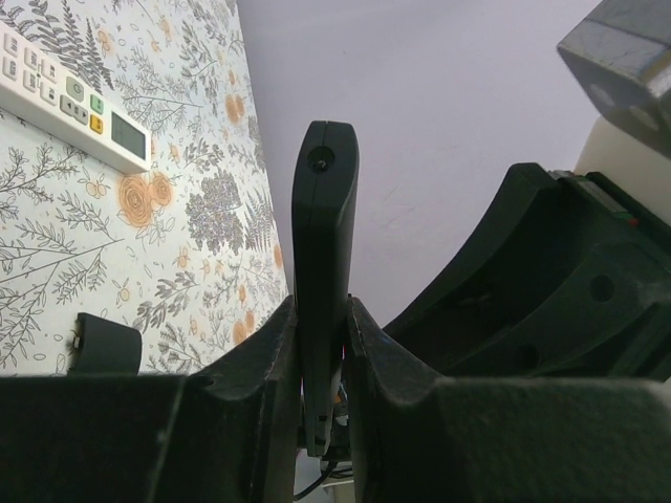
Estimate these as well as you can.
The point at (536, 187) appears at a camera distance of 5.7 inches.
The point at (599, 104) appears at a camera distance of 5.3 inches.
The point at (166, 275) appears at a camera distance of 13.8 inches.
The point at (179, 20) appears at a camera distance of 17.2 inches.
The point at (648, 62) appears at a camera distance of 3.8 inches.
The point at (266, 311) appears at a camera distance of 23.2 inches.
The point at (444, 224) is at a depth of 27.9 inches.
